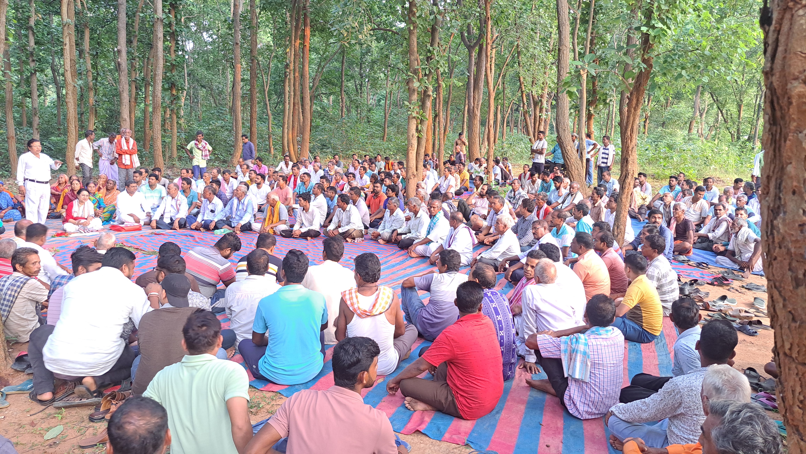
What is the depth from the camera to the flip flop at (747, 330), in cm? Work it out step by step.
Opposite edges: (733, 323), (758, 335)
Physical size across the line of sight ≈ 29.2 cm
Apparent size = √((758 - 733)² + (335 - 323)²) = 28 px
Focal length ≈ 510 px
Distance from the camera = focal length × physical size / apparent size = 510 × 29.2 / 28 = 531.9 cm
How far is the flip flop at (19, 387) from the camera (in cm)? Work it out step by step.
Opposite edges: (0, 391), (32, 380)
Physical size across the line of sight ≈ 29.3 cm
Apparent size = √((32 - 0)² + (391 - 380)²) = 34 px
Distance from the camera = focal length × physical size / apparent size = 510 × 29.3 / 34 = 439.5 cm
